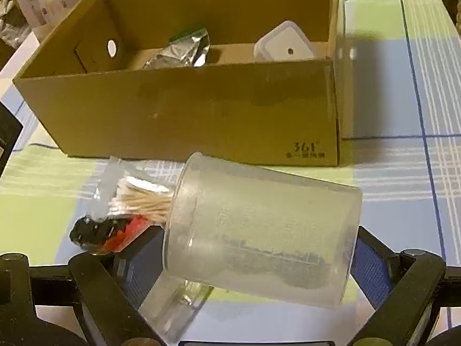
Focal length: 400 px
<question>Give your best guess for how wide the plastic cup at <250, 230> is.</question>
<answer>Probably around 4 centimetres.</answer>
